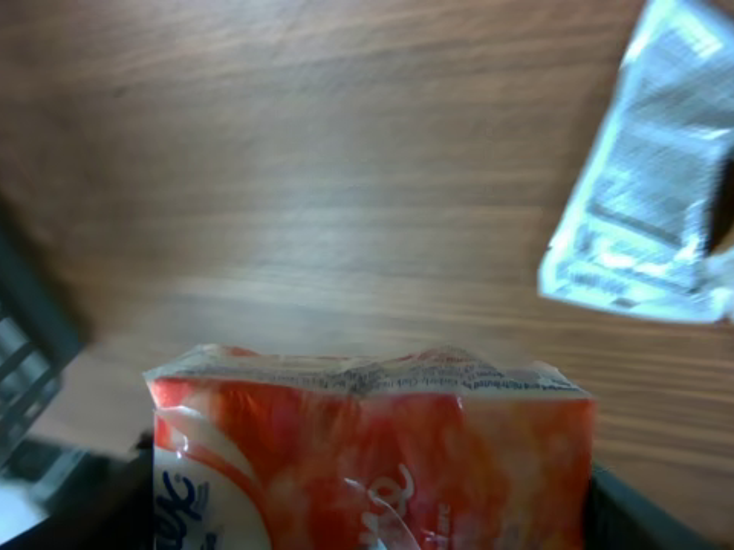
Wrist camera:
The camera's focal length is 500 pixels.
the spot at pixel (x=574, y=284) z distance from camera: 23 cm
the spot at pixel (x=416, y=420) observed depth: 7 cm
the spot at pixel (x=5, y=451) vs the spot at pixel (x=496, y=402) farther: the spot at pixel (x=5, y=451)
the spot at pixel (x=416, y=420) ↔ the spot at pixel (x=638, y=489) distance: 34 cm
the spot at pixel (x=349, y=29) range from camera: 21 cm
camera range to the spot at pixel (x=710, y=506): 32 cm
the spot at pixel (x=710, y=506) to the spot at pixel (x=5, y=451) dist: 50 cm
